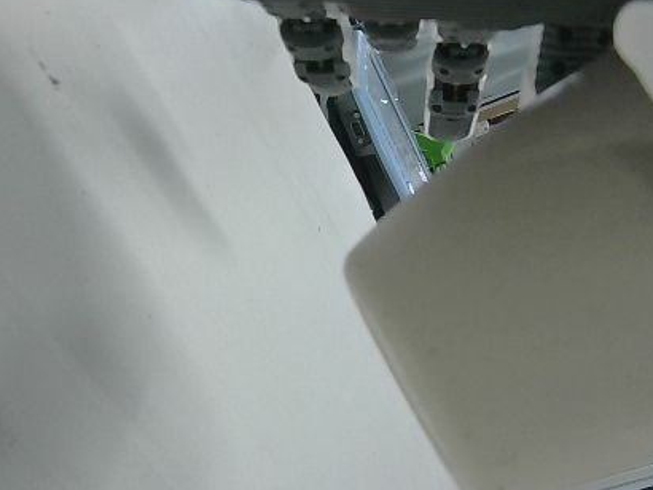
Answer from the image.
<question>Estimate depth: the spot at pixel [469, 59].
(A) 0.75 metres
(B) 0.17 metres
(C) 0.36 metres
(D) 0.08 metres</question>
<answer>(B) 0.17 metres</answer>
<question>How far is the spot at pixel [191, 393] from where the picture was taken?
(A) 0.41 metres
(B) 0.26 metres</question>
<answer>(B) 0.26 metres</answer>
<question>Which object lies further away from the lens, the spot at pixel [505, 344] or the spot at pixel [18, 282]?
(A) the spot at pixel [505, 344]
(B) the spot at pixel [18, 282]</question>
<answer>(B) the spot at pixel [18, 282]</answer>
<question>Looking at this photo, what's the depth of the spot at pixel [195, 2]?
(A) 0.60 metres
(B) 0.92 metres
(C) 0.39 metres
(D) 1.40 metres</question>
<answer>(C) 0.39 metres</answer>
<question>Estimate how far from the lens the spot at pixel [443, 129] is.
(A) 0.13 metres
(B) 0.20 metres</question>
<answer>(B) 0.20 metres</answer>
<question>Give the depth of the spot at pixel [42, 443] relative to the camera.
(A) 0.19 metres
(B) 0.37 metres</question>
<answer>(A) 0.19 metres</answer>
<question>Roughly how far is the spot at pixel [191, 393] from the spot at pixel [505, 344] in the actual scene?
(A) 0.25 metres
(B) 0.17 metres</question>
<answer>(B) 0.17 metres</answer>
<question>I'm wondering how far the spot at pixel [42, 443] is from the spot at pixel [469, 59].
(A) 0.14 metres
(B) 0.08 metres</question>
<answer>(A) 0.14 metres</answer>
